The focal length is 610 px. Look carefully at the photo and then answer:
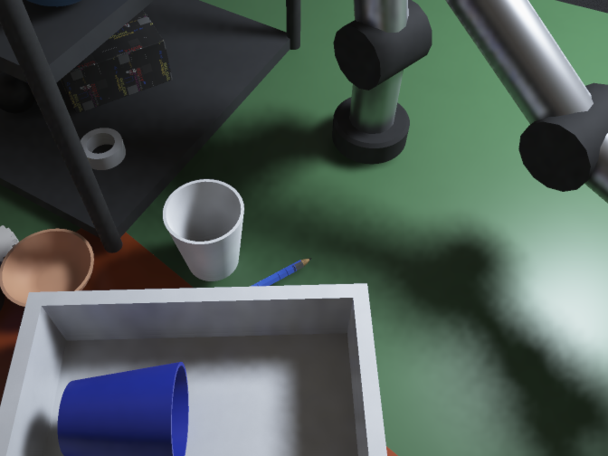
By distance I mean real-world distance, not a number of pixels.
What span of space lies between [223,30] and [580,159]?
0.518m

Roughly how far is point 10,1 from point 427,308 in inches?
17.67

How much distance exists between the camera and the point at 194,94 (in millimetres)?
761

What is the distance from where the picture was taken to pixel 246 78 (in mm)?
780

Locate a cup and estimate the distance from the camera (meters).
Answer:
[204, 222], 0.632 meters

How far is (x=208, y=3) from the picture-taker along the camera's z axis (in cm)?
90.1

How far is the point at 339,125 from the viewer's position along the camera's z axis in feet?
2.329

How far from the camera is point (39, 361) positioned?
516 mm

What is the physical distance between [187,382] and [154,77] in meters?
0.395

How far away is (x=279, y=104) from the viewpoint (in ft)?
2.555

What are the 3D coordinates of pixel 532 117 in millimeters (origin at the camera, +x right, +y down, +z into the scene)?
(200, -97, 536)

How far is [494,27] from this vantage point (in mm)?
507

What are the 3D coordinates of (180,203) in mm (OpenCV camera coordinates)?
(-122, -25, 595)

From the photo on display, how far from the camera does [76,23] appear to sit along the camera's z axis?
492 mm
